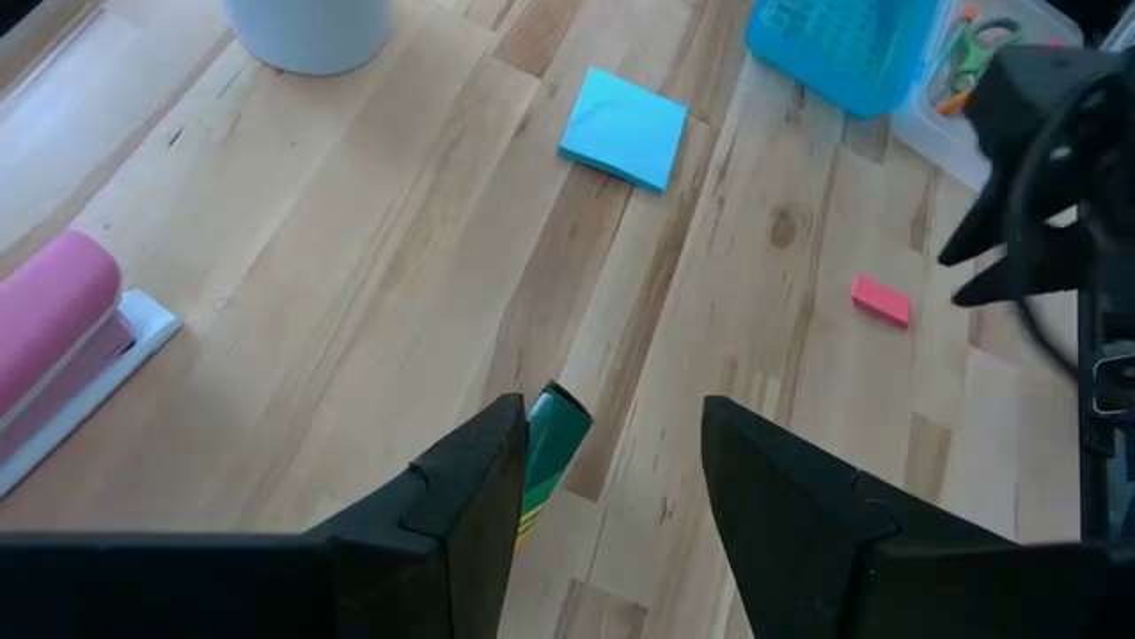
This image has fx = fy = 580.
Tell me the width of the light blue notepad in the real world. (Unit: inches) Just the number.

3.0

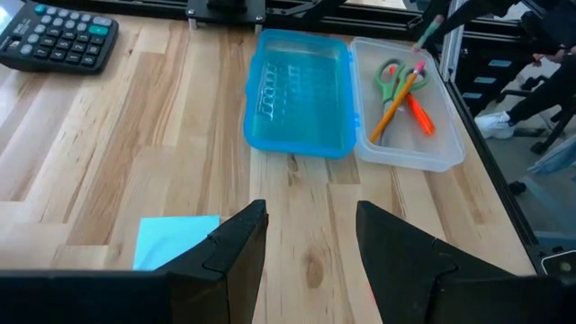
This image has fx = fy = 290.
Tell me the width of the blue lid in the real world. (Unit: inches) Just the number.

5.6

